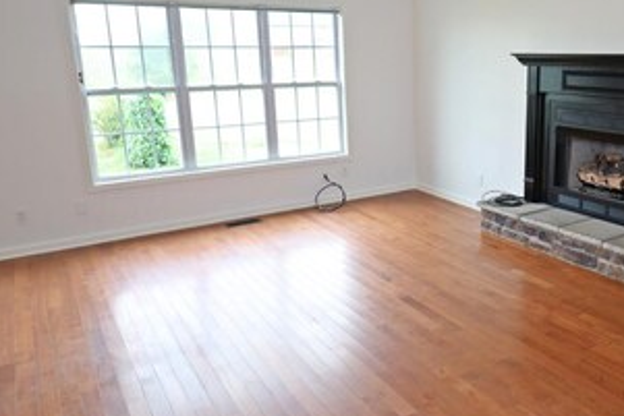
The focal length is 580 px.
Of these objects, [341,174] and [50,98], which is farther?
[341,174]

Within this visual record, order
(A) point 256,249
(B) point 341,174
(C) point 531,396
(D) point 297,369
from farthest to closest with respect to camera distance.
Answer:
(B) point 341,174 → (A) point 256,249 → (D) point 297,369 → (C) point 531,396

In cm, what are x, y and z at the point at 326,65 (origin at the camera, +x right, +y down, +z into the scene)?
(19, -145, 598)

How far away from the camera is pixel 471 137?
18.2 ft

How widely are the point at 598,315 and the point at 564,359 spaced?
57 centimetres

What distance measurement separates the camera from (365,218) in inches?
219

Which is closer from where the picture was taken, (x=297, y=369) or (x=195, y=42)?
(x=297, y=369)

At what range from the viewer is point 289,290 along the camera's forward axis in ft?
13.2

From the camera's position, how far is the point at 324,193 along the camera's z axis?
614 centimetres

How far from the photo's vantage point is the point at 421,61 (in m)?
6.10

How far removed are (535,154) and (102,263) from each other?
3.52 meters

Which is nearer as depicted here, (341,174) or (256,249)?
(256,249)

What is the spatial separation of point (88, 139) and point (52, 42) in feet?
2.53

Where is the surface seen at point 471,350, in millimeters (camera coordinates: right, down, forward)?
(855, 761, 3005)

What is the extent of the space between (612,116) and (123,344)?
349cm

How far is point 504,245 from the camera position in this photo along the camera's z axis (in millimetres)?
4515

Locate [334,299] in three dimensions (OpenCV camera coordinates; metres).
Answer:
(0.18, 0.58, 3.83)

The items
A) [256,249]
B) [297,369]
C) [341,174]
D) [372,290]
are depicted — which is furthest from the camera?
[341,174]

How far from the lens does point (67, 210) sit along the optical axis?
5.28 m

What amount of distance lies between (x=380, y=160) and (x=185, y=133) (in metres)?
1.99

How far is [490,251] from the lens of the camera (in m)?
4.41

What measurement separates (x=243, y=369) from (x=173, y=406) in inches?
14.8

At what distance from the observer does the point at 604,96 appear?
390cm
